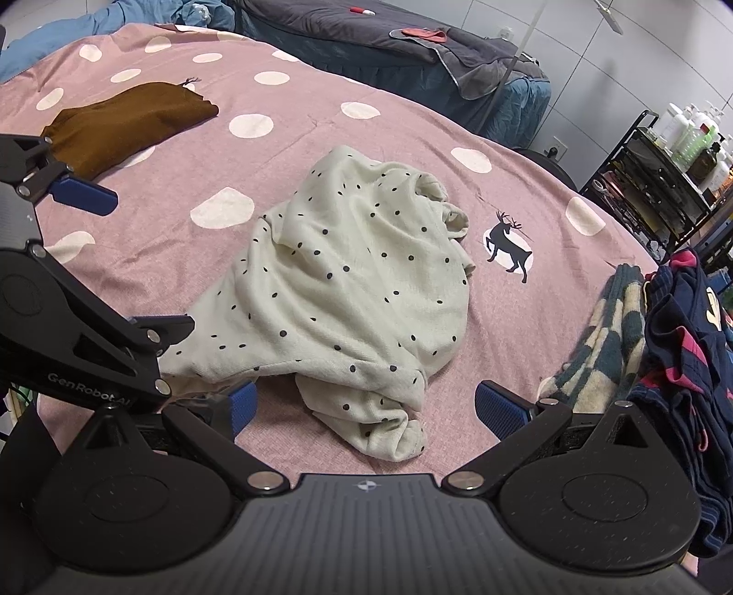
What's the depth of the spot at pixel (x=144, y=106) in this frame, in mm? 368 mm.
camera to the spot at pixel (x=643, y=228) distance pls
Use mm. 730 mm.
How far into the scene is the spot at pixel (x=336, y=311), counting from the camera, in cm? 20.8 cm.
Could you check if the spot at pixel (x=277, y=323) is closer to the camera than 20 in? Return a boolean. True
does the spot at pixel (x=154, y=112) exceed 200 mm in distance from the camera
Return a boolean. True
